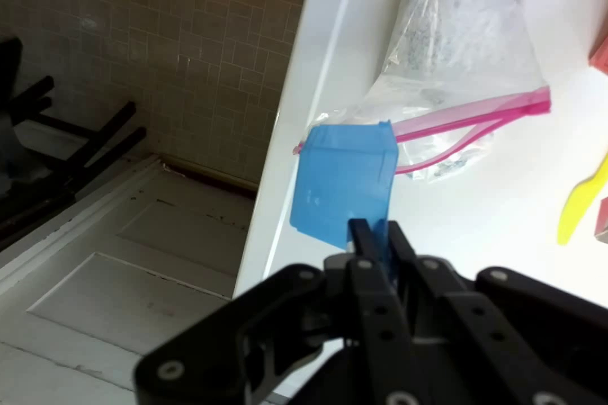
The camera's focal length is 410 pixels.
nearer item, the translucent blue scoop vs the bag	the translucent blue scoop
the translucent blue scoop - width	40mm
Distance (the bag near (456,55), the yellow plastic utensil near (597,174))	204mm
